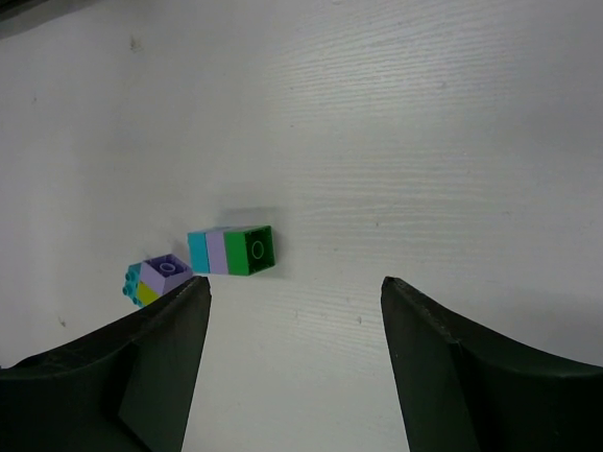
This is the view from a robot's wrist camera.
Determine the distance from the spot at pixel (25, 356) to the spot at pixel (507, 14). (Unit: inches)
Straight line: 27.7 in.
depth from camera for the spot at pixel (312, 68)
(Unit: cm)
Its depth is about 27.1 cm.
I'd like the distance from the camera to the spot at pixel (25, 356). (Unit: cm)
Approximately 58.8 cm.
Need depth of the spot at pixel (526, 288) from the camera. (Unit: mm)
The depth is 221 mm.
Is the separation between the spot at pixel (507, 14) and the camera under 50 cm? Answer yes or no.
yes
